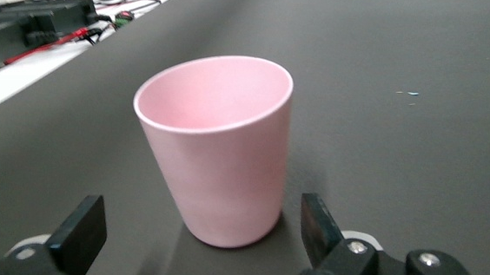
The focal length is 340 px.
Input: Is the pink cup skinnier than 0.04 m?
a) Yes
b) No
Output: b)
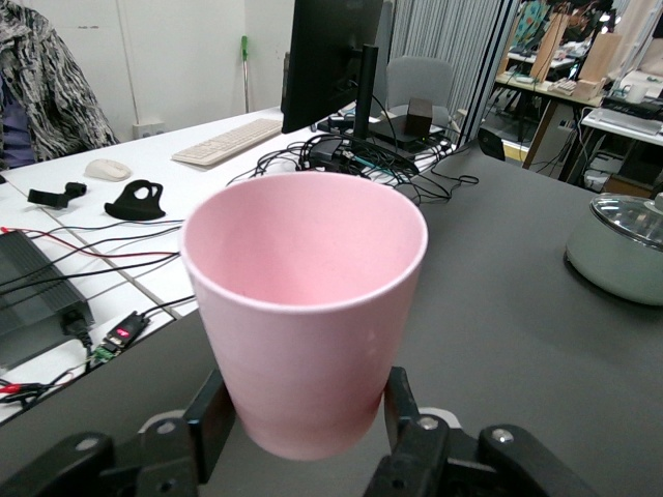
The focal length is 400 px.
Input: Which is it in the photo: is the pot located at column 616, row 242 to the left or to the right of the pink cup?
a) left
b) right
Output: b)
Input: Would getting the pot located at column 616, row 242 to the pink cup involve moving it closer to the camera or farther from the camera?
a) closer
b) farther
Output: a)
